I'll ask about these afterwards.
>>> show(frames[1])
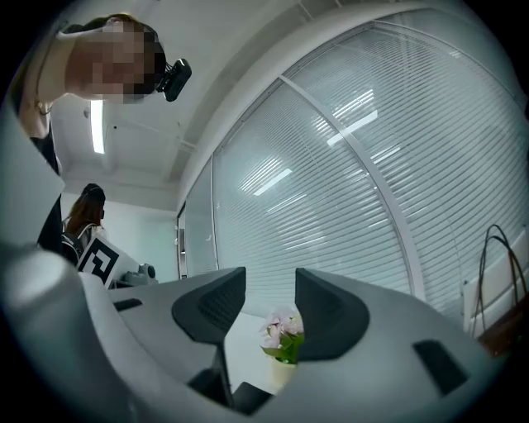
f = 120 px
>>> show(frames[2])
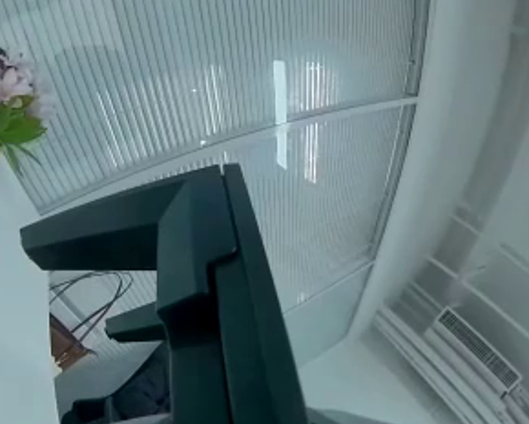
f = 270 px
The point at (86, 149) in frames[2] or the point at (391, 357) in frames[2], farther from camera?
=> It's the point at (391, 357) in frames[2].
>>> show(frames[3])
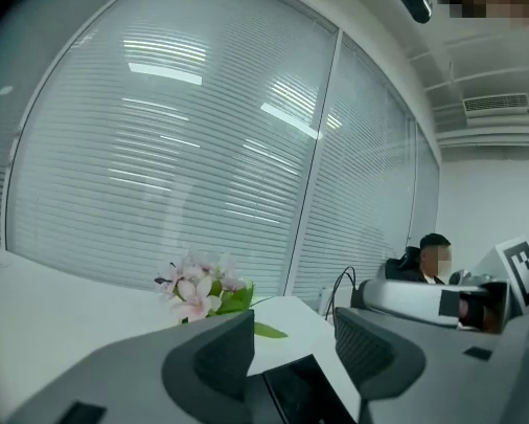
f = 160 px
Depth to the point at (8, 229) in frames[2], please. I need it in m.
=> 0.39 meters, roughly.
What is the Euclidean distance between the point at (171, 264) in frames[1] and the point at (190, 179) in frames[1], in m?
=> It comes to 1.81 meters.
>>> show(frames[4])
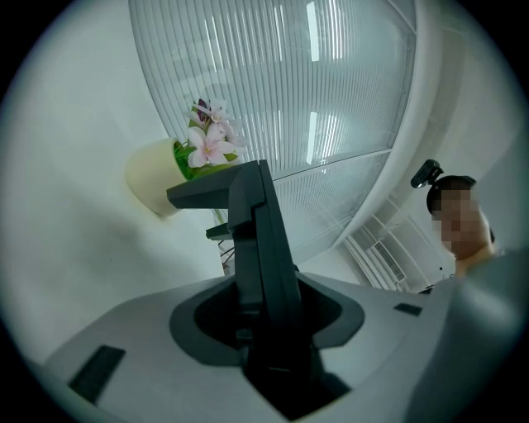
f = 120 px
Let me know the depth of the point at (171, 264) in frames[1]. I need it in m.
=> Somewhere near 2.11 meters.
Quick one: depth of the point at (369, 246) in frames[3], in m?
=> Approximately 0.75 meters.
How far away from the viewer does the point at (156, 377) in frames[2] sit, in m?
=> The point at (156, 377) in frames[2] sits about 0.86 meters away.
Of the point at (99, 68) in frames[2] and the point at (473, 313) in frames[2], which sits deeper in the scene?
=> That's the point at (473, 313) in frames[2].
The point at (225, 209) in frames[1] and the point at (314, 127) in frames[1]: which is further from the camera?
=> That would be the point at (225, 209) in frames[1].
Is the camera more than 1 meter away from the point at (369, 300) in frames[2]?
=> yes
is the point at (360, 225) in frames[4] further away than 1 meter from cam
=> yes
